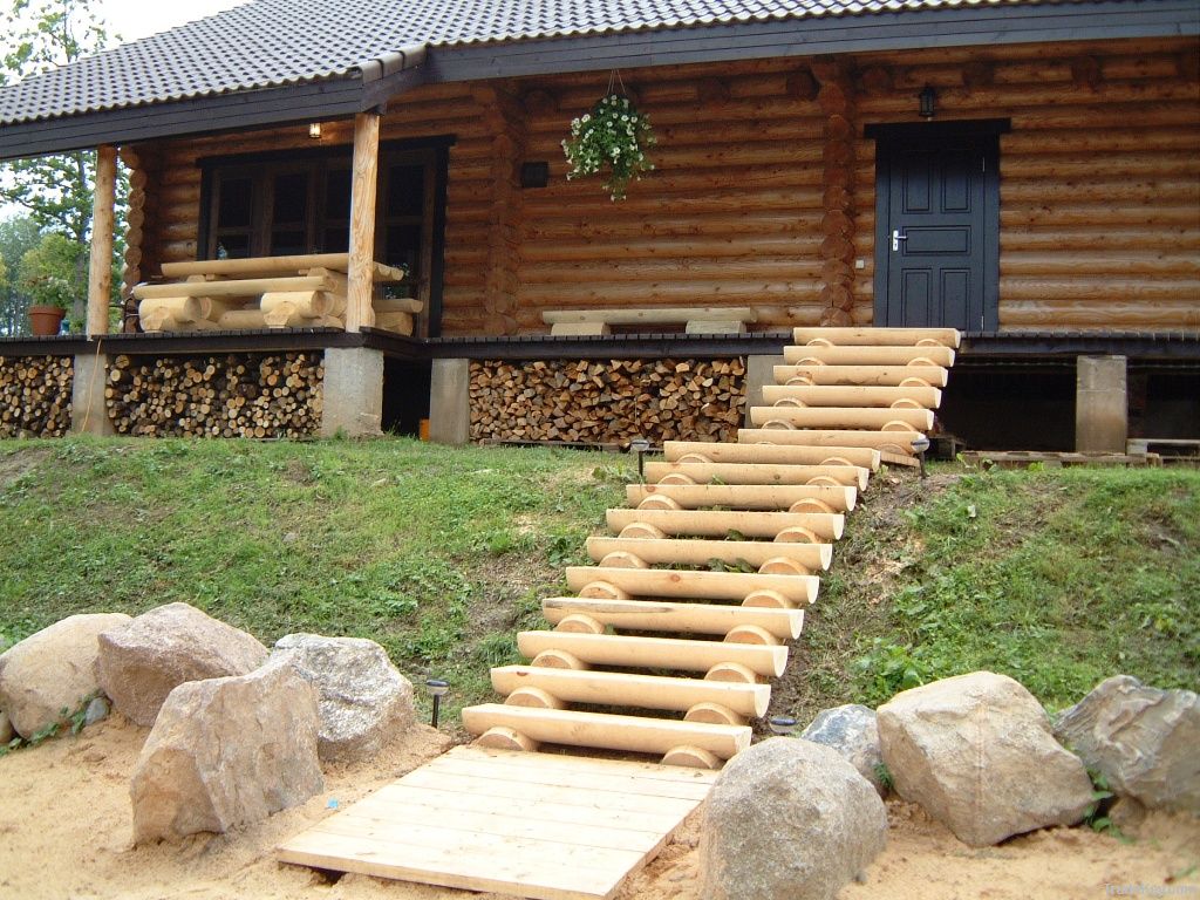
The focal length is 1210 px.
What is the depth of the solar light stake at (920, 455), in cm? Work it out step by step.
Opposite edges: (925, 435), (921, 479)
True span ~ 27.4 cm
Span in pixels = sqrt((925 - 921)**2 + (479 - 435)**2) = 44 px
Depth = focal length * true span / span in pixels = 1210 * 27.4 / 44 = 753.5 cm
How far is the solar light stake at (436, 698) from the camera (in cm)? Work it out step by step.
Opposite edges: (432, 679), (438, 728)
True span ~ 23.2 cm
Span in pixels = sqrt((438 - 432)**2 + (728 - 679)**2) = 49 px
Depth = focal length * true span / span in pixels = 1210 * 23.2 / 49 = 572.9 cm
